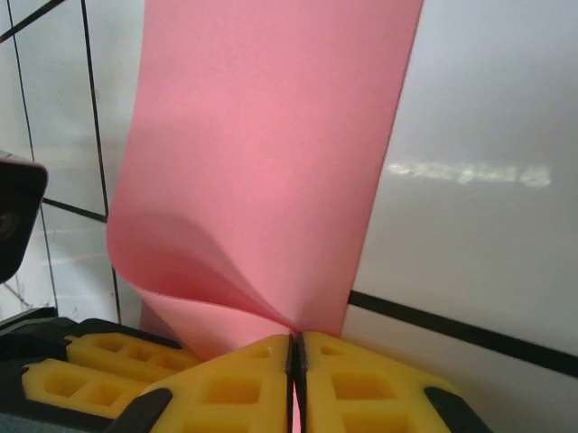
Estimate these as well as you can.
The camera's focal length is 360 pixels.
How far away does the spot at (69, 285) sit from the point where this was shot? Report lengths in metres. 0.223
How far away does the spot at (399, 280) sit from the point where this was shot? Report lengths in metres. 0.077
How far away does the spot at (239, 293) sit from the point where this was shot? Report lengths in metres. 0.113
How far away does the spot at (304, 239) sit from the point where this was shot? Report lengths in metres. 0.093
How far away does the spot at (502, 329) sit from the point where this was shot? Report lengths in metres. 0.066
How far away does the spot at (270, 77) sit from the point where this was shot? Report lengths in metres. 0.090
